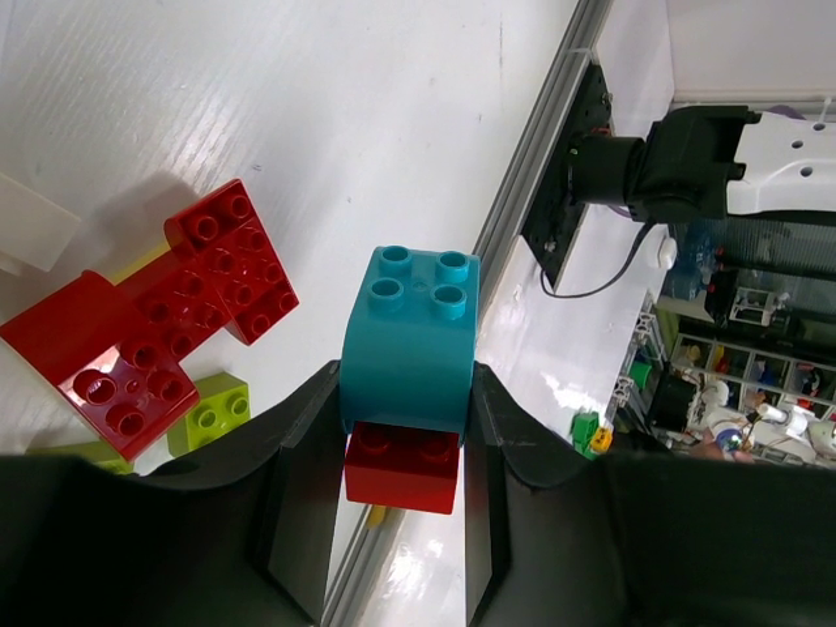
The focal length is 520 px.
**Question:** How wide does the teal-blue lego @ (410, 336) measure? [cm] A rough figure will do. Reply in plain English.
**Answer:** The breadth of the teal-blue lego @ (410, 336) is about 3cm.

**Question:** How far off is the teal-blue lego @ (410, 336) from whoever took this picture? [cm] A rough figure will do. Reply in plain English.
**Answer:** The estimated depth of the teal-blue lego @ (410, 336) from the camera is 12cm.

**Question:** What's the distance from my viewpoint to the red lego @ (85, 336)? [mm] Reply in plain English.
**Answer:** From the viewpoint of this photo, the red lego @ (85, 336) is 154mm away.

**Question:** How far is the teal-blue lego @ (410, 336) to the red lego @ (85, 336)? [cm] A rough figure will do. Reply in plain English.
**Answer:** distance from the teal-blue lego @ (410, 336) to the red lego @ (85, 336) is roughly 10cm

